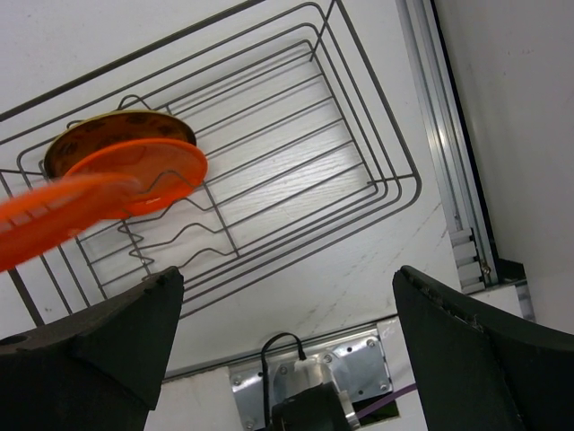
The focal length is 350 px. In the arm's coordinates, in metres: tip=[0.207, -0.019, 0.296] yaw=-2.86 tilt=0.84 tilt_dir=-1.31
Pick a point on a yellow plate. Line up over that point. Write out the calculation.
Yellow plate: pixel (99, 132)
Spot straight below the gripper: (282, 235)
Error right in the image ≈ -0.171 m
Error up in the image ≈ 0.103 m
Image right, in the arm's axes = (cos(yaw), sin(yaw)) = (cos(-2.86), sin(-2.86)) = (-0.961, -0.278)
Image up, in the arm's axes = (-sin(yaw), cos(yaw)) = (0.278, -0.961)
Move = error right · image right + error up · image up = -0.171 · (-0.961, -0.278) + 0.103 · (0.278, -0.961) = (0.193, -0.051) m
Target = tip + move = (0.207, -0.019) + (0.193, -0.051) = (0.400, -0.070) m
Distance to move = √(0.193² + (-0.051)²) = 0.200 m
Already lined up (within 0.02 m)? 0.200 ≥ 0.02, so no
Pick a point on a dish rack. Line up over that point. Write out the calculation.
Dish rack: pixel (272, 81)
Spot straight below the gripper: (282, 235)
Error right in the image ≈ -0.013 m
Error up in the image ≈ 0.196 m
Image right, in the arm's axes = (cos(yaw), sin(yaw)) = (cos(-2.86), sin(-2.86)) = (-0.961, -0.278)
Image up, in the arm's axes = (-sin(yaw), cos(yaw)) = (0.278, -0.961)
Move = error right · image right + error up · image up = -0.013 · (-0.961, -0.278) + 0.196 · (0.278, -0.961) = (0.067, -0.185) m
Target = tip + move = (0.207, -0.019) + (0.067, -0.185) = (0.274, -0.204) m
Distance to move = √(0.067² + (-0.185)²) = 0.197 m
Already lined up (within 0.02 m)? 0.197 ≥ 0.02, so no
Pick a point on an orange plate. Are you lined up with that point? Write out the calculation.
Orange plate: pixel (154, 159)
Spot straight below the gripper: (282, 235)
Error right in the image ≈ -0.129 m
Error up in the image ≈ 0.081 m
Image right, in the arm's axes = (cos(yaw), sin(yaw)) = (cos(-2.86), sin(-2.86)) = (-0.961, -0.278)
Image up, in the arm's axes = (-sin(yaw), cos(yaw)) = (0.278, -0.961)
Move = error right · image right + error up · image up = -0.129 · (-0.961, -0.278) + 0.081 · (0.278, -0.961) = (0.146, -0.042) m
Target = tip + move = (0.207, -0.019) + (0.146, -0.042) = (0.353, -0.061) m
Distance to move = √(0.146² + (-0.042)²) = 0.152 m
Lined up (within 0.02 m)? 0.152 ≥ 0.02, so no
